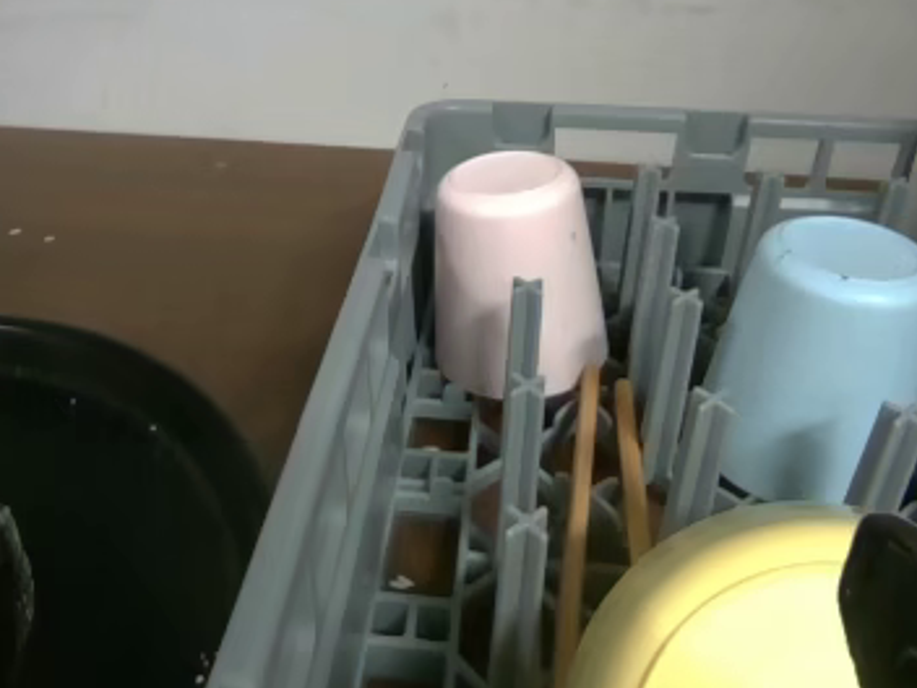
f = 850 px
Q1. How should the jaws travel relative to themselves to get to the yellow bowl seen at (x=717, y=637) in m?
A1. 0.054 metres right, 0.059 metres down and 0.039 metres forward

